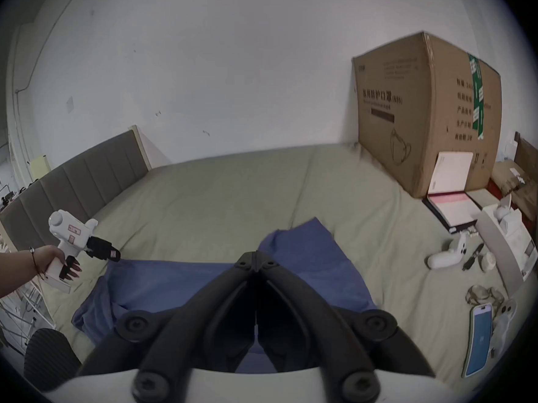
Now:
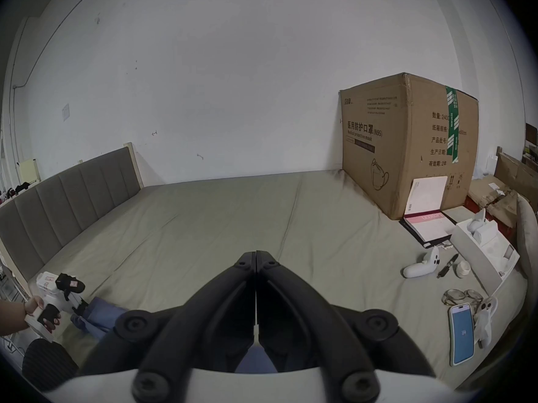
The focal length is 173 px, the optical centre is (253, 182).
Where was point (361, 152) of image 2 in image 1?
[379, 122]
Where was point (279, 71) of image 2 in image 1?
[285, 38]
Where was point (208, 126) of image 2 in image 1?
[212, 101]
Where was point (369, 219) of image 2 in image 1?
[389, 197]
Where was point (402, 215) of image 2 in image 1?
[425, 193]
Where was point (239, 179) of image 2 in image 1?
[248, 154]
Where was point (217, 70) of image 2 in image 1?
[217, 42]
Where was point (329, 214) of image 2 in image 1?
[345, 190]
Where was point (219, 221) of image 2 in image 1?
[224, 200]
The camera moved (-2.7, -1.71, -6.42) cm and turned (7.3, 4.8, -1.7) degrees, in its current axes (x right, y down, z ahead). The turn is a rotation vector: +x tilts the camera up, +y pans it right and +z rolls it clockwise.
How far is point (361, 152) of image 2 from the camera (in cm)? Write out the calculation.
In image 1: (379, 122)
Lens distortion: too large to triangulate
Depth by eye: about 73.4 cm
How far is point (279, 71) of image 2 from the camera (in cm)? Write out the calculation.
In image 1: (285, 38)
Lens distortion: too large to triangulate
Depth by eye: about 87.9 cm
